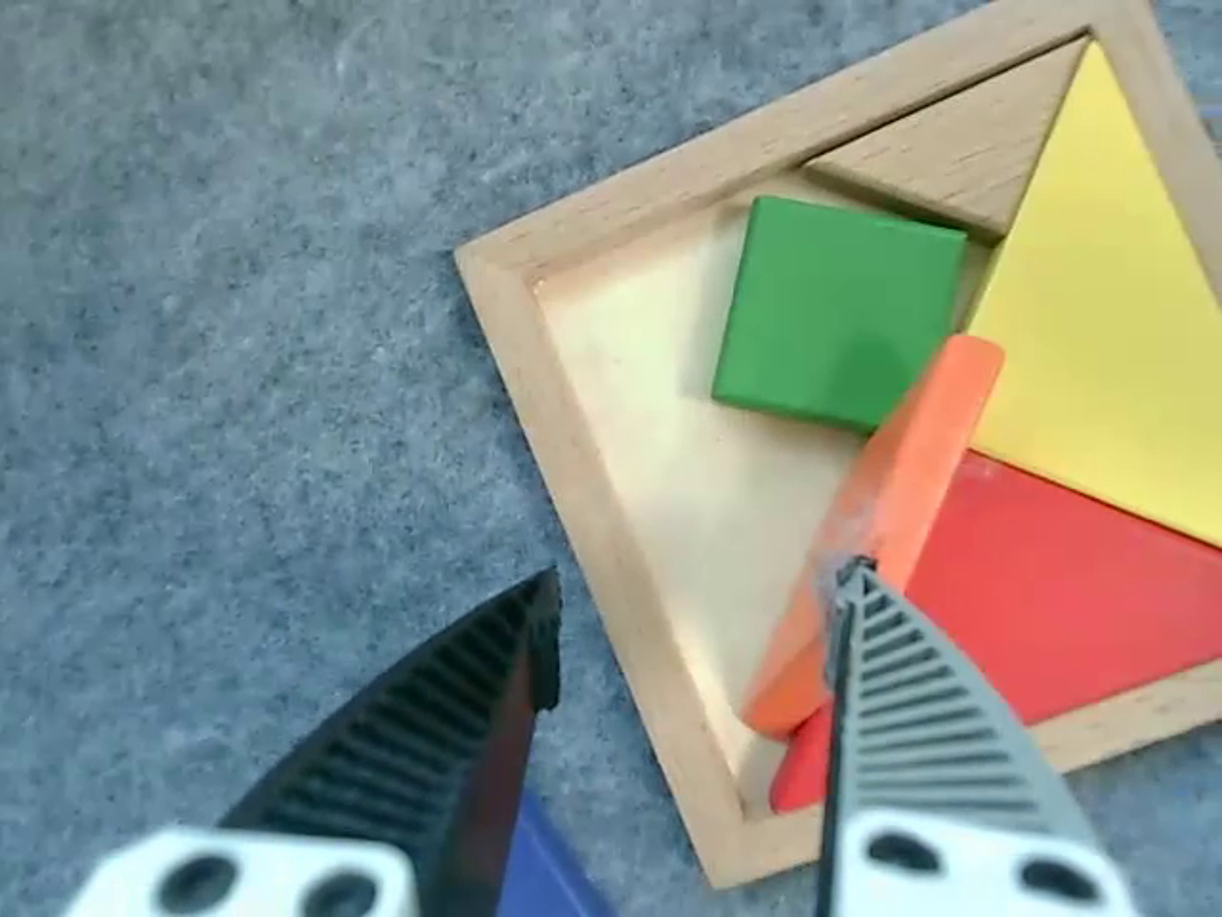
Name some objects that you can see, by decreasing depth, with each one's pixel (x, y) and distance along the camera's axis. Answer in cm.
1. wooden puzzle tray: [690, 518]; 15.2 cm
2. blue block: [543, 874]; 14.8 cm
3. green wooden block: [835, 314]; 14.1 cm
4. natural wood triangle block: [969, 157]; 13.9 cm
5. red triangle block: [1066, 600]; 13.8 cm
6. yellow triangle block: [1106, 318]; 13.6 cm
7. orange wooden block: [888, 501]; 11.9 cm

